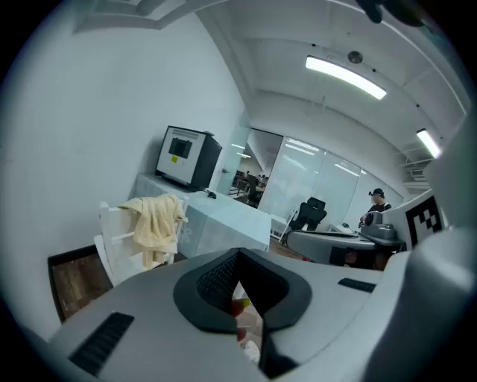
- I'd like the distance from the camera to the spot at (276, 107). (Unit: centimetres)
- 237.4 cm
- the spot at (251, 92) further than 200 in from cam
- no
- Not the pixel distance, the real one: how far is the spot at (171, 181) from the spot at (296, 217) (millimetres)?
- 2776 mm
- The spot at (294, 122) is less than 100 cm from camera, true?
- no
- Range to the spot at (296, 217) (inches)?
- 103.2 in
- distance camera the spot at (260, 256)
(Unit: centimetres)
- 8.6 cm
